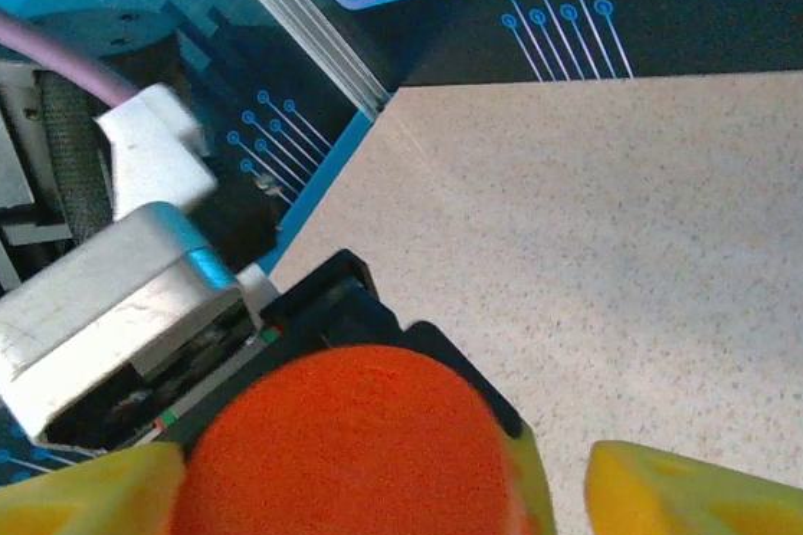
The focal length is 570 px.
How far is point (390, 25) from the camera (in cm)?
72.4
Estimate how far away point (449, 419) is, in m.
0.082
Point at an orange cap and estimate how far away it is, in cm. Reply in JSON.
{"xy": [351, 479], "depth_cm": 7.8}
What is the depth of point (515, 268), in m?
0.519
